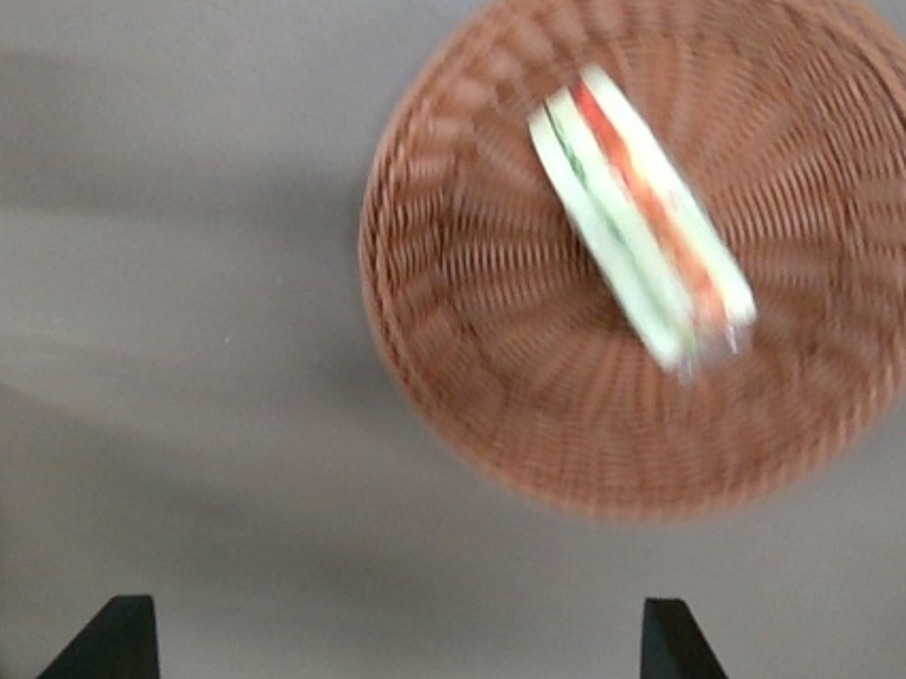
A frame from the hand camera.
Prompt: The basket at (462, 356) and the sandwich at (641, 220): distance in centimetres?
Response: 14.4

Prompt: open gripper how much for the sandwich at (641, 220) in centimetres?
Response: 5.1

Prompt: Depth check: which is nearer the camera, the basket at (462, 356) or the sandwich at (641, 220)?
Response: sandwich

